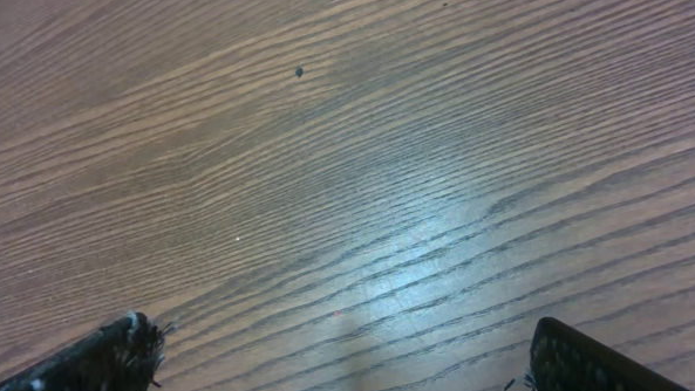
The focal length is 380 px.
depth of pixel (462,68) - 215 millimeters
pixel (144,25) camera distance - 304 millimeters
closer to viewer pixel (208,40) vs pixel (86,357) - pixel (86,357)
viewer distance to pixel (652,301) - 158 millimeters
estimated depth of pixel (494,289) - 176 millimeters
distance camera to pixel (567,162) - 184 millimeters
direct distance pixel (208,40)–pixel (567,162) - 250 millimeters
